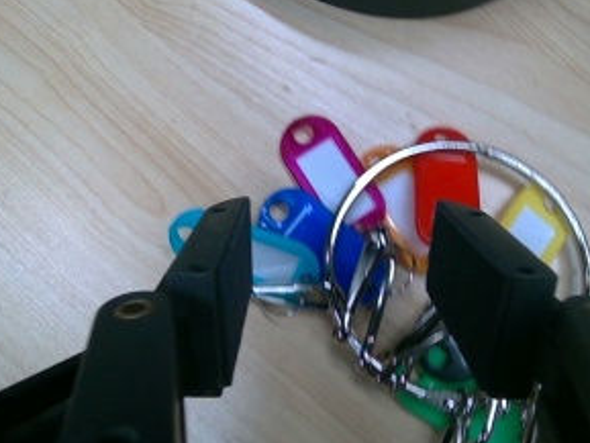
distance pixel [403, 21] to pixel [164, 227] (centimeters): 11.5
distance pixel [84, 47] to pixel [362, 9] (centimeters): 10.2
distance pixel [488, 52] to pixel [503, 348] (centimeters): 12.7
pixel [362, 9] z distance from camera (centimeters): 16.1
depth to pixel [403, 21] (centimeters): 16.4
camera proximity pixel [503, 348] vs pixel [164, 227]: pixel [503, 348]
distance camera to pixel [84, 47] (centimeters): 16.2
